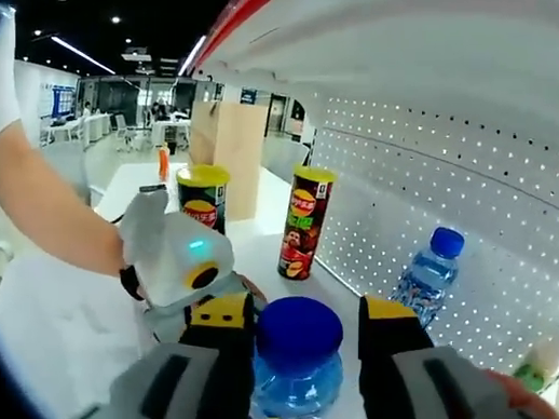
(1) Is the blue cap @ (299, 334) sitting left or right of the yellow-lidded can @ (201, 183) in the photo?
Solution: Right
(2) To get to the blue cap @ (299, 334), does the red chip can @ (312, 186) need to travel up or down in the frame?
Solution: Down
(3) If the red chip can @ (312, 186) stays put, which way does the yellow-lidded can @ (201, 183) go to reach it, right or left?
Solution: Right
